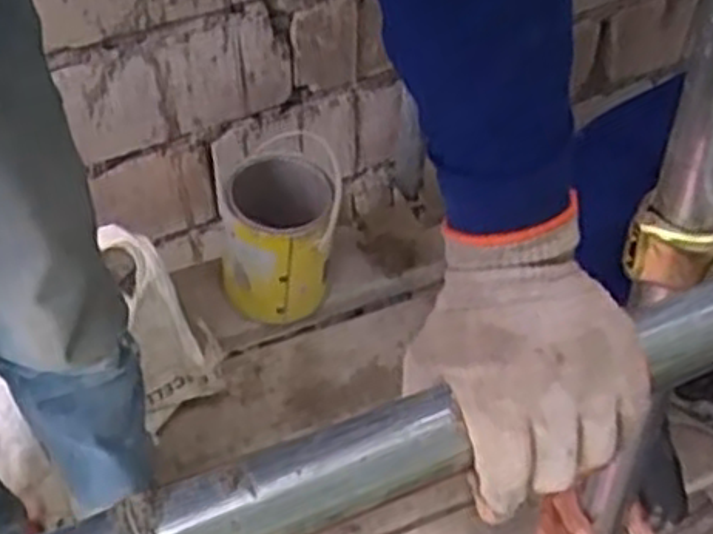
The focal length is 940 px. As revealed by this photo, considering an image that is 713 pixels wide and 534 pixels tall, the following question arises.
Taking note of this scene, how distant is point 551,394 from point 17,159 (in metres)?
0.38

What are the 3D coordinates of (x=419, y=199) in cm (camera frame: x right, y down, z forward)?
(10.7, -11.6, 162.5)

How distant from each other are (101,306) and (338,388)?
600mm

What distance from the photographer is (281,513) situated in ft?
1.46

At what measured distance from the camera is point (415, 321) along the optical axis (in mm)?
1424

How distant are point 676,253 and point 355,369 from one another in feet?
2.65

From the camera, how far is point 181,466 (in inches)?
47.49

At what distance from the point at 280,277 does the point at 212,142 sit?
1.150 feet

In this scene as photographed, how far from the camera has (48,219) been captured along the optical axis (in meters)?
0.66

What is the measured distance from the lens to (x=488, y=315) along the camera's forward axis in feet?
1.62

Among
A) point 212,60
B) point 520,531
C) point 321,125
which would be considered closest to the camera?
point 520,531

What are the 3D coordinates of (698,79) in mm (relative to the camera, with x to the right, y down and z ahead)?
(184, -101, 515)

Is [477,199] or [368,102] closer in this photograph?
[477,199]

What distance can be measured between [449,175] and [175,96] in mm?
1034

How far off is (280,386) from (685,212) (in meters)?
0.82

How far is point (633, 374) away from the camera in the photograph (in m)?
0.49

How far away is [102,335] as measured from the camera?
77.2 centimetres

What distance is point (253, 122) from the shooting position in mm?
1548

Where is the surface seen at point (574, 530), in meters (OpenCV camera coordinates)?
(0.190, 0.229, 0.854)

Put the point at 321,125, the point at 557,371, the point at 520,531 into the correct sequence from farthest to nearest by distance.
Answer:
the point at 321,125
the point at 520,531
the point at 557,371

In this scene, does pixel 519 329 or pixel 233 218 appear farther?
pixel 233 218

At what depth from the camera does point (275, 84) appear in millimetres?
1509
